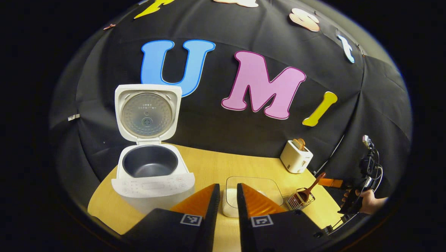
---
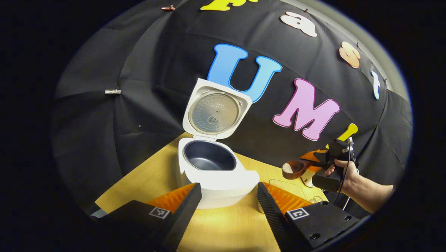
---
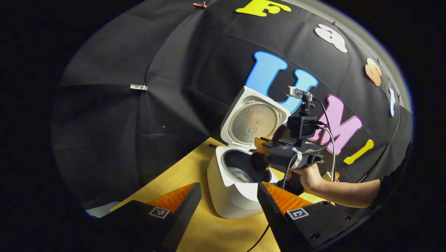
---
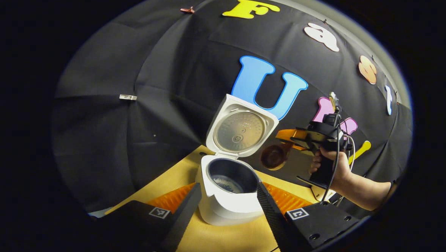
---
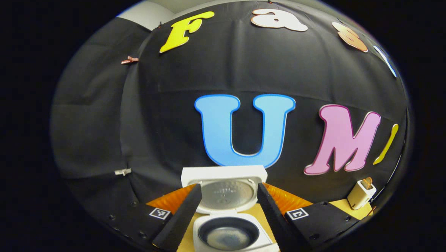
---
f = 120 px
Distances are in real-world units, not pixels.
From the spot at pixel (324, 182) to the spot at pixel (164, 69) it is 90 cm.
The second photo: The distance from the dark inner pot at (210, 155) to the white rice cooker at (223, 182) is 27 cm.
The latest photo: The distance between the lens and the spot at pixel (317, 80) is 27 cm.
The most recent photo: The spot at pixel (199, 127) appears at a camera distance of 45 cm.
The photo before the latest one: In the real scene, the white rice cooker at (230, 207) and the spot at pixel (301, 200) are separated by 19 cm, point to point.
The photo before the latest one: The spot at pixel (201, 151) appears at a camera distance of 74 cm.
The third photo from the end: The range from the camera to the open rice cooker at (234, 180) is 31 cm.
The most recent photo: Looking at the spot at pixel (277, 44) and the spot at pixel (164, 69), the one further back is the spot at pixel (164, 69).
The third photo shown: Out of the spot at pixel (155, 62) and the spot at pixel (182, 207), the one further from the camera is the spot at pixel (155, 62).
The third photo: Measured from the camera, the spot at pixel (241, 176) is 49 cm away.
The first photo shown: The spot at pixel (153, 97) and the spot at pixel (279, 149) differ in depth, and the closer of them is the spot at pixel (153, 97).
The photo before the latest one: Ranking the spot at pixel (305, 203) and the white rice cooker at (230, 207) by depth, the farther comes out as the white rice cooker at (230, 207).
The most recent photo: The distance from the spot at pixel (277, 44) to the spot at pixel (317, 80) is 19 cm.
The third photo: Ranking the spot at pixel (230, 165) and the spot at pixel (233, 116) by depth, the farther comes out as the spot at pixel (230, 165).
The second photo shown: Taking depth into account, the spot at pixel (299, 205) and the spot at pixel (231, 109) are 44 cm apart.
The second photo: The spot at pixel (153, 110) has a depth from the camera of 65 cm.
